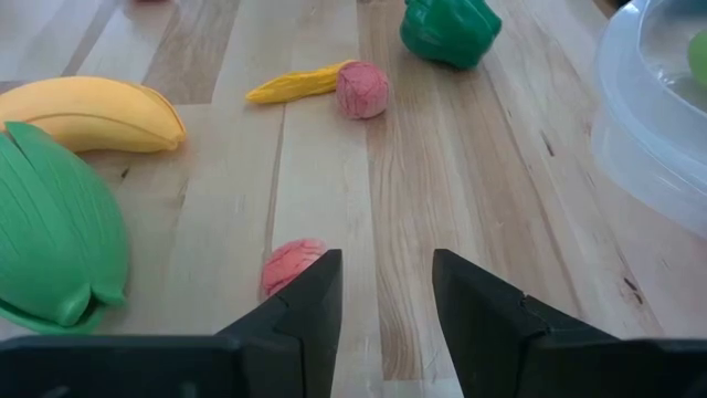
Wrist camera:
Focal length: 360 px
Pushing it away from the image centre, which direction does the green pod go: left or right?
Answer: left
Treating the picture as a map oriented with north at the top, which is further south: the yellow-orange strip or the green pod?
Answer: the green pod
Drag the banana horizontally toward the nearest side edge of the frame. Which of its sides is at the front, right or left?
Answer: left
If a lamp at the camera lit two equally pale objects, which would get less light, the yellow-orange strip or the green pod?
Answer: the yellow-orange strip
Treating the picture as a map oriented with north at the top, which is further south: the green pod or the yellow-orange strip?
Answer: the green pod
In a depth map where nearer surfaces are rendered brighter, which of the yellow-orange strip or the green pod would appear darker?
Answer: the yellow-orange strip
